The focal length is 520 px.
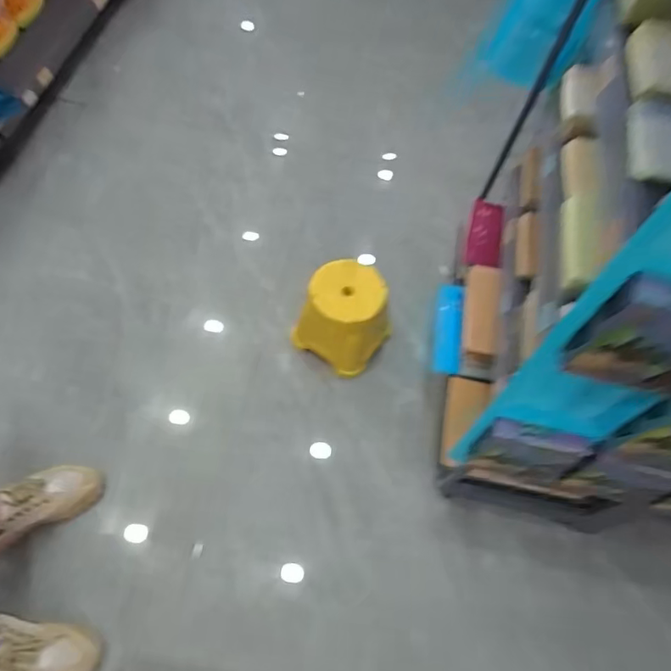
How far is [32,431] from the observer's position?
3.562ft

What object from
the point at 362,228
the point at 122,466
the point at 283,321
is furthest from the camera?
the point at 362,228

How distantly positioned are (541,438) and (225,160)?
46.22 inches

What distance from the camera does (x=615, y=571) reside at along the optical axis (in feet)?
3.34

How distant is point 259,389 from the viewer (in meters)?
1.18

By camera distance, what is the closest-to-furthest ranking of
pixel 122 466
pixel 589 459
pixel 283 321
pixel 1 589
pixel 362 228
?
pixel 589 459 < pixel 1 589 < pixel 122 466 < pixel 283 321 < pixel 362 228

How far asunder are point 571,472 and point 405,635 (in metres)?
0.51

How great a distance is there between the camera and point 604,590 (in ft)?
3.24

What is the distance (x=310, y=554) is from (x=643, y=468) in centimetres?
65.0

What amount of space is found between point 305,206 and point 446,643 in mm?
1088

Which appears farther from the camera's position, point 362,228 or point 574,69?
point 362,228

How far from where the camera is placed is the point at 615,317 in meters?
0.40

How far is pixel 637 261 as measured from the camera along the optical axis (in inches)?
14.65

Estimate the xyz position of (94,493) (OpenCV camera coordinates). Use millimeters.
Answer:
(-475, 310, 1003)

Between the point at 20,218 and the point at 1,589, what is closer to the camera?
the point at 1,589

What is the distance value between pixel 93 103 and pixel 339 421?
1250 millimetres

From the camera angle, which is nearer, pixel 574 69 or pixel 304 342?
pixel 574 69

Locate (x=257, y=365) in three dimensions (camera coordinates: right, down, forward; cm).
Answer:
(-18.2, 6.9, 119.7)

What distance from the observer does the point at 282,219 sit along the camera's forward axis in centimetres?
141.7

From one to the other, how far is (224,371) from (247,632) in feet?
1.76

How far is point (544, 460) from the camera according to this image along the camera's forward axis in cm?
61.6

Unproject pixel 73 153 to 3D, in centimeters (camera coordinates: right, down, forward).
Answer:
(-77.9, -53.9, 153.9)

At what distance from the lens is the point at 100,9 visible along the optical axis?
170.3 cm
